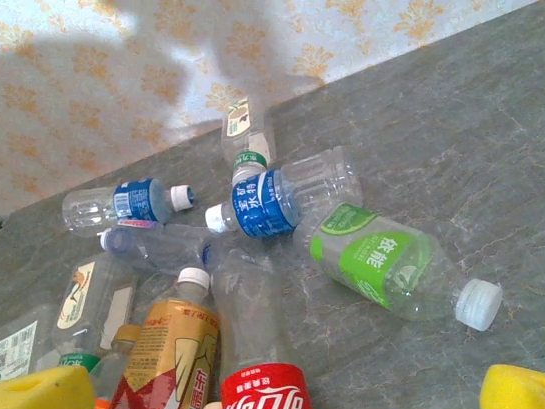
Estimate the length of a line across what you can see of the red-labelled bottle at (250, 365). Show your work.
Actual size: about 5.5 cm
Endpoints: (221, 368), (296, 362)
Size in pixels = sqrt((296 - 221)^2 + (368 - 362)^2) = 75 px
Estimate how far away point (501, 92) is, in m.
0.408
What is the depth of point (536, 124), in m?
0.366
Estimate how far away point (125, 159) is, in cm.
67.3
